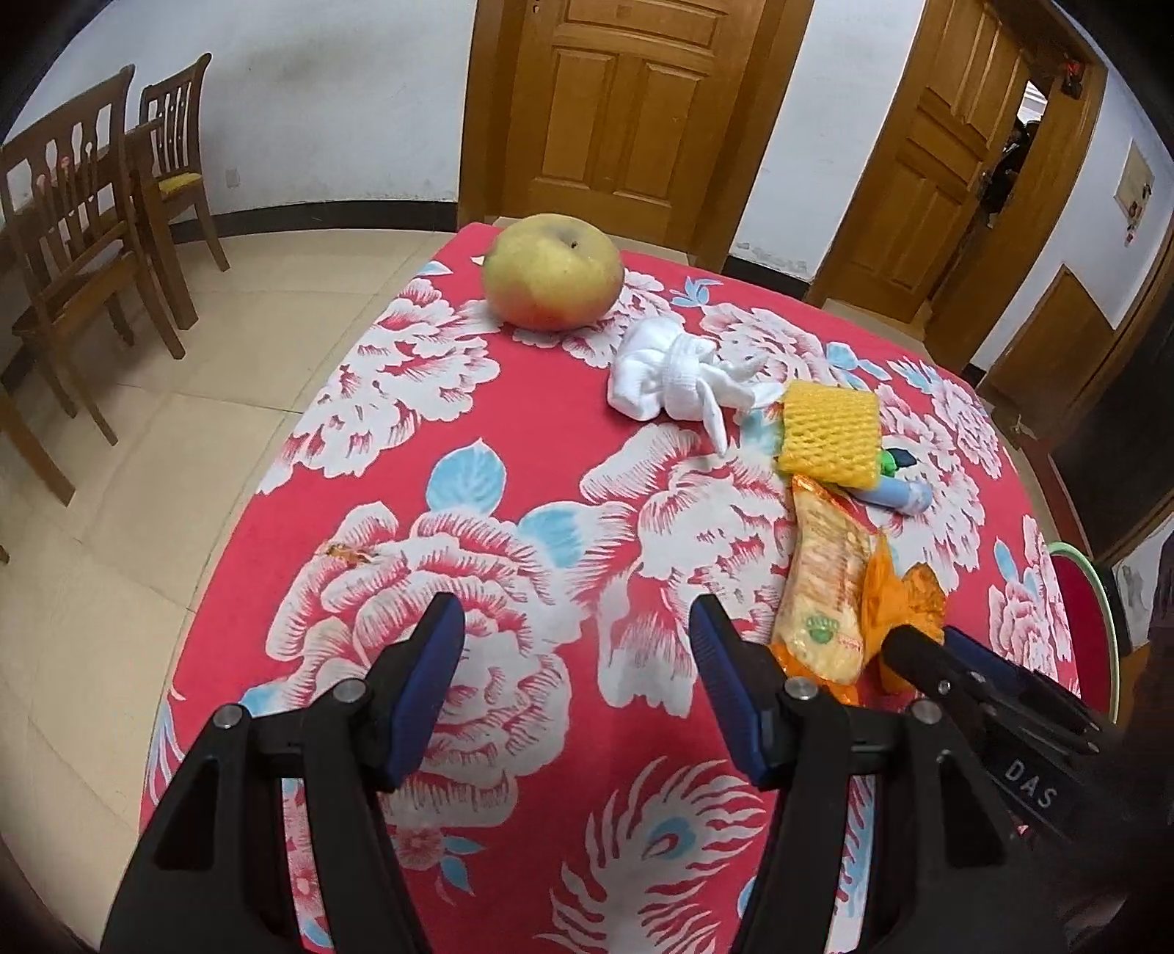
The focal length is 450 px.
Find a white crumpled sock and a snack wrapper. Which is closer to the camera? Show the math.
White crumpled sock: at (676, 375), depth ≈ 19.6 cm
Snack wrapper: at (826, 580), depth ≈ 15.4 cm
Comparison: 15.4 < 19.6
Closer: snack wrapper
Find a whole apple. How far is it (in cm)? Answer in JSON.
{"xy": [555, 272], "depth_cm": 20.3}
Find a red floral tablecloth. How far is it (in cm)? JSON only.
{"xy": [514, 456], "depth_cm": 19.3}
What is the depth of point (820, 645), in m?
0.14
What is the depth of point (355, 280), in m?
1.21
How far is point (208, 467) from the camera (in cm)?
75.8
